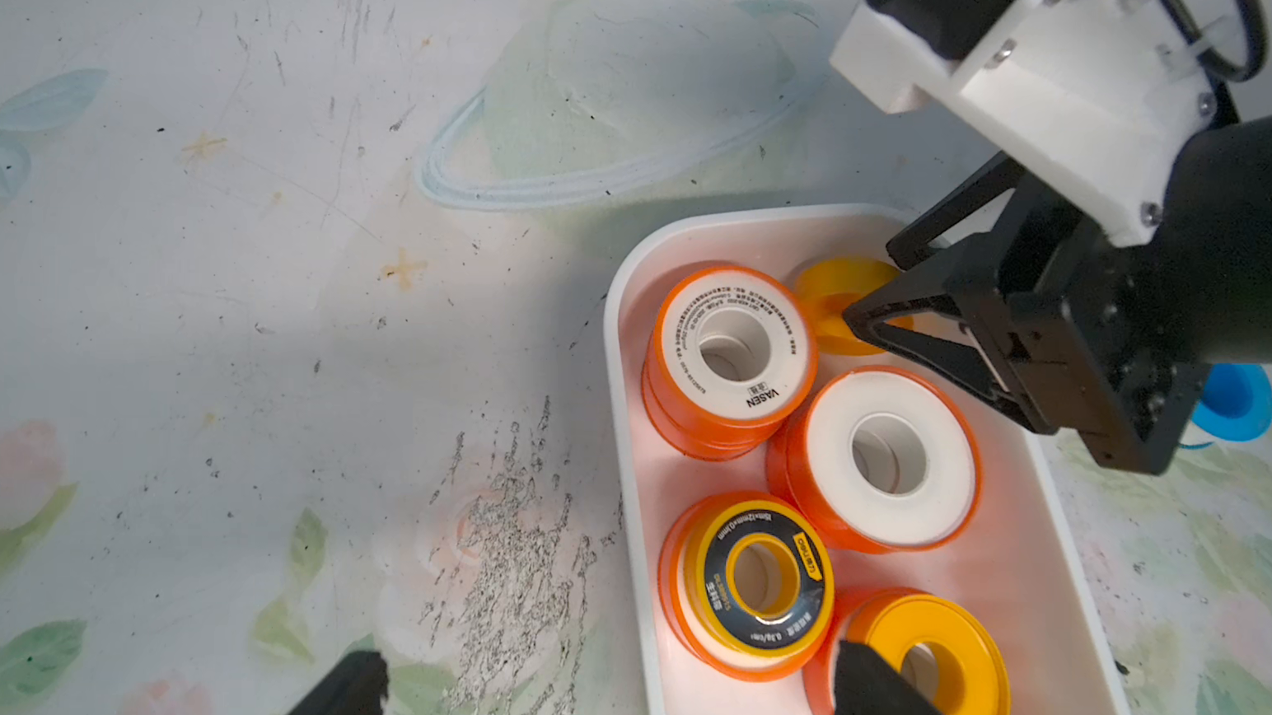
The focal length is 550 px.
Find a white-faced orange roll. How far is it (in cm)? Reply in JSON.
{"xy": [731, 352], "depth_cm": 25.7}
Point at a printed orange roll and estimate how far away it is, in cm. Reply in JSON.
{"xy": [741, 567], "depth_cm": 23.0}
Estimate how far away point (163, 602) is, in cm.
24.6
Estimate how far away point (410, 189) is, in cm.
31.5
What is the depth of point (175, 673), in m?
0.238
